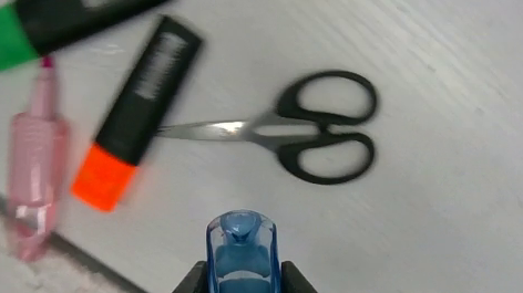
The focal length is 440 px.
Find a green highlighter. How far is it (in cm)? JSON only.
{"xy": [65, 11], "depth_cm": 19.8}
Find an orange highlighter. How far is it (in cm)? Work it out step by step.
Pixel: (140, 114)
Edges: (89, 206), (183, 26)
Size in the image = √((183 − 89)² + (206 − 26)²) = 203 px
Real size ≈ 10.5 cm
Depth = focal length × real size ÷ size in the image = 440 × 10.5 ÷ 203 = 22.8 cm
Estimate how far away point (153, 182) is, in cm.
24.2
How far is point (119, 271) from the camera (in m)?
0.26
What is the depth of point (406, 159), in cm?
23.0
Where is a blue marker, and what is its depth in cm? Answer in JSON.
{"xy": [244, 290], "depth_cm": 12.8}
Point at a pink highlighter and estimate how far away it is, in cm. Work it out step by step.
Pixel: (37, 163)
Edges: (32, 259), (46, 56)
Size in the image = √((46 − 32)² + (259 − 56)²) = 203 px
Real size ≈ 11.2 cm
Depth = focal length × real size ÷ size in the image = 440 × 11.2 ÷ 203 = 24.3 cm
